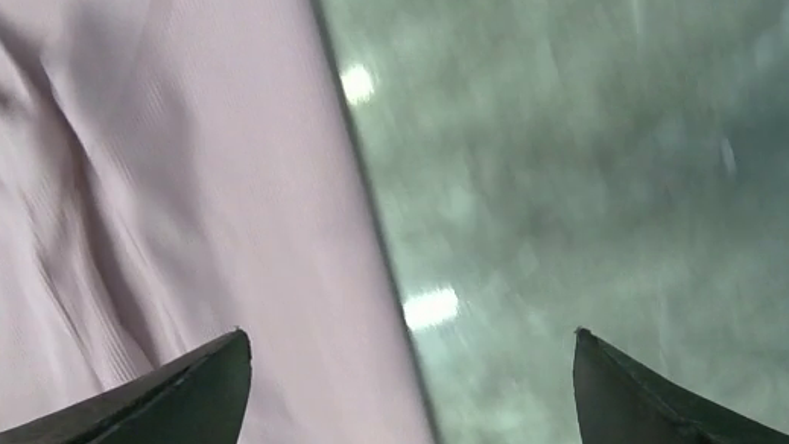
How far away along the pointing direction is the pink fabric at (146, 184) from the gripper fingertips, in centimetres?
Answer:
8.3
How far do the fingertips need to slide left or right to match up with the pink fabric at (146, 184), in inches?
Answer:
3.9 left
